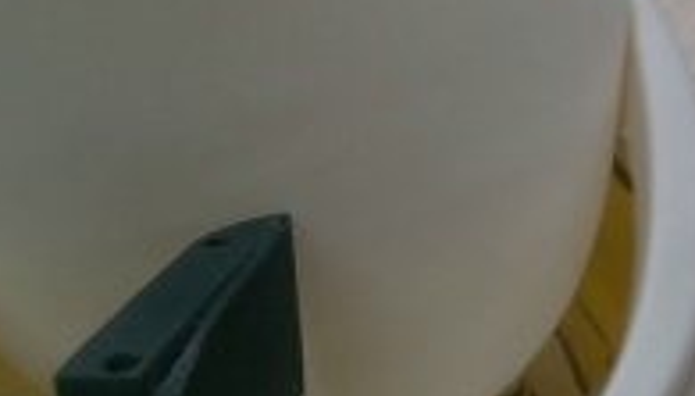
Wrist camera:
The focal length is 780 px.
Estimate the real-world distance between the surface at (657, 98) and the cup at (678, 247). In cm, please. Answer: 2.1 centimetres.
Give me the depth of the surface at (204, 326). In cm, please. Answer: 7.5 centimetres.
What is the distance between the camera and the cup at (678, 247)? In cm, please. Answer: 9.6 centimetres.
